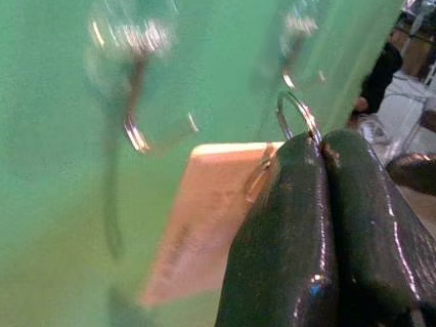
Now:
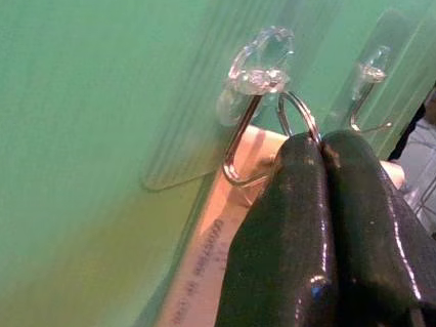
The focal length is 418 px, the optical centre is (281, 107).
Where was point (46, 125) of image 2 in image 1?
out of view
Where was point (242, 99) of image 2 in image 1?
[119, 63]
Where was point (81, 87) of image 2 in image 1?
out of view
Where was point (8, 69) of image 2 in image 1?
out of view
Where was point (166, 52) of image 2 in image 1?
out of view
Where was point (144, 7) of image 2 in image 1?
out of view
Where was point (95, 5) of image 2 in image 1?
out of view
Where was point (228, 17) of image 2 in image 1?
out of view
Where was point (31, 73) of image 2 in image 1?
out of view
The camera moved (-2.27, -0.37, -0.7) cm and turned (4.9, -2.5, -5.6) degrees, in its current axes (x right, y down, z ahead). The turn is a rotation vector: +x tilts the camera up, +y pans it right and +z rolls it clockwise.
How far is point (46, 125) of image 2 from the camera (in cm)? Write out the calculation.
Match in image 1: out of view, so can't triangulate
Depth by eye ≈ 6.4 cm
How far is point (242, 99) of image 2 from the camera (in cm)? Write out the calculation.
Match in image 1: (119, 63)
Lens distortion: small
Without the rotation = (119, 63) rotated by (-4.9, 2.5, 5.6) degrees = (144, 85)
Shift in x = 144 − 242 = -98 px
Pixels from centre = 144 − 281 = -137 px
Depth = (focal length × move right − pixels from centre × move ahead) / shift = (418 × (-2.27) − (-137) × (-0.7)) / (-98) = (-948.86 − 95.9) / (-98) = -1044.76 / (-98) = 10.7 cm
